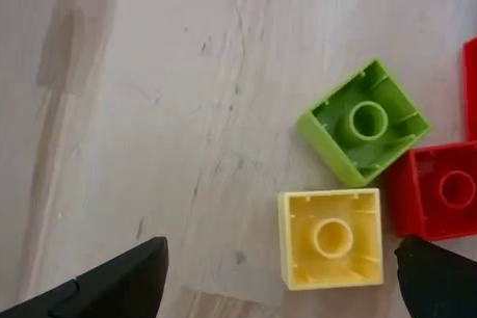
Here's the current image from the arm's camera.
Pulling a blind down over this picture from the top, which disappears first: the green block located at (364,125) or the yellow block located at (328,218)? the green block
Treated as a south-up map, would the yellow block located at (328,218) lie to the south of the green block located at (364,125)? no
